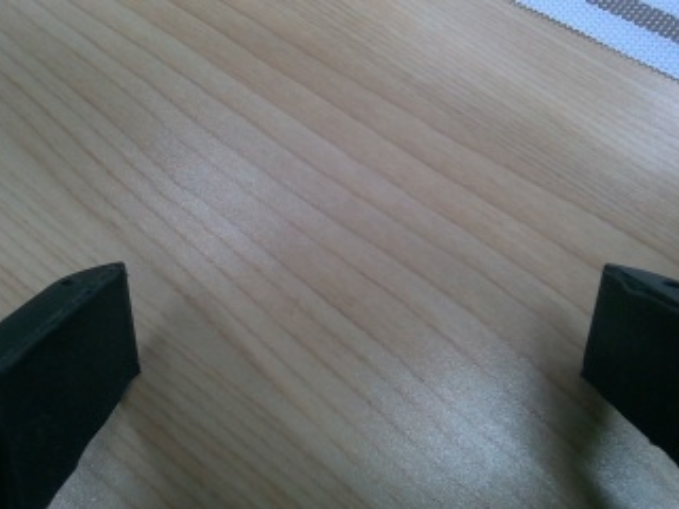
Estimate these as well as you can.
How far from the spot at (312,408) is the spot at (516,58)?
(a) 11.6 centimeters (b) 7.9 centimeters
a
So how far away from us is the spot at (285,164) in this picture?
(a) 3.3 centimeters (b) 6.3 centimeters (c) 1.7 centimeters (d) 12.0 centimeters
d
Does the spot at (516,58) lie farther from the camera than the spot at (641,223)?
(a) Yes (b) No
a
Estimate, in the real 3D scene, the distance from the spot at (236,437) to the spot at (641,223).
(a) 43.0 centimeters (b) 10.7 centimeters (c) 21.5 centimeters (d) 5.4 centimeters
b
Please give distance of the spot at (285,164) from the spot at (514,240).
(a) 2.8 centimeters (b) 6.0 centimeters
b
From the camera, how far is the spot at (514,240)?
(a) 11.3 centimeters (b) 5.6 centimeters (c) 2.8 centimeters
a
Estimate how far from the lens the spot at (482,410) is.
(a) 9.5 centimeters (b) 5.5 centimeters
a
